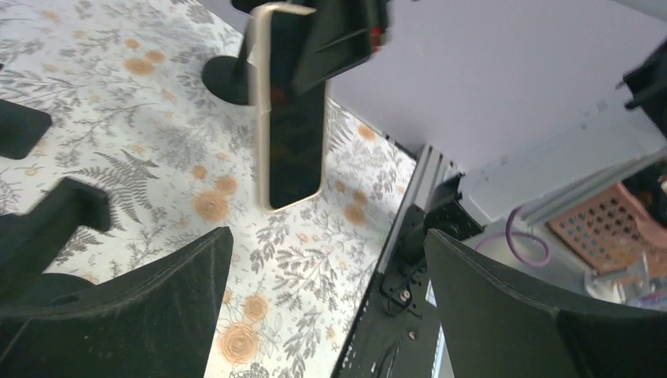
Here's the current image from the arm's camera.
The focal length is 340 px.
1. Report fingertip-to-black phone stand at (26, 122) range.
About 43.0 centimeters
2. How far are the pincers' tips from the cream phone at (290, 114)?
About 13.1 centimeters
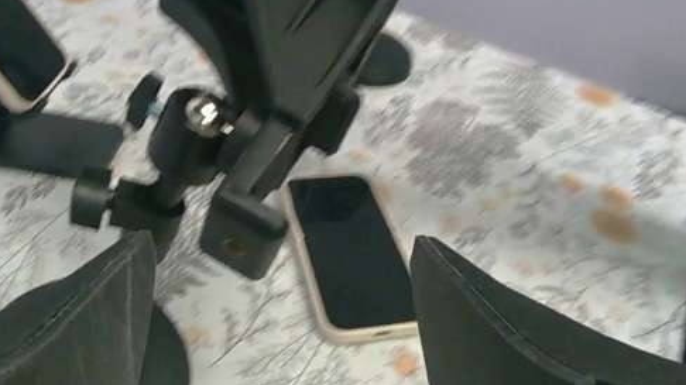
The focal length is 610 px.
3. Report fingertip-to-black phone stand at (40, 143) range.
About 39.8 centimeters
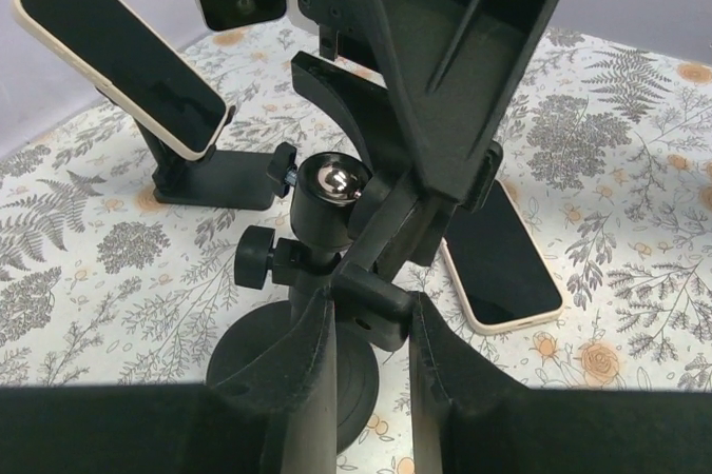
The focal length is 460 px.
4. Report fingertip-to-phone at (75, 17) range.
About 31.8 centimeters
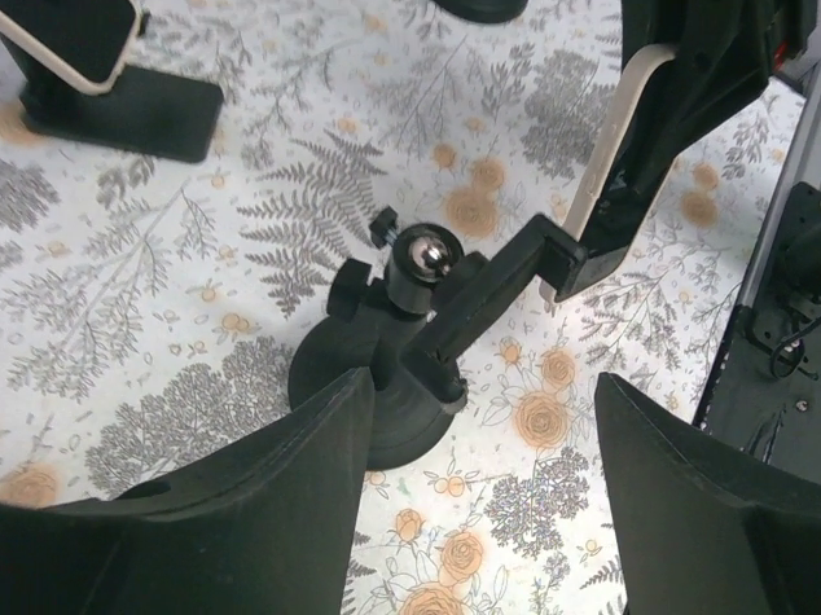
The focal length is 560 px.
5. Report fingertip-to-beige phone at (654, 55) range.
About 17.5 centimeters
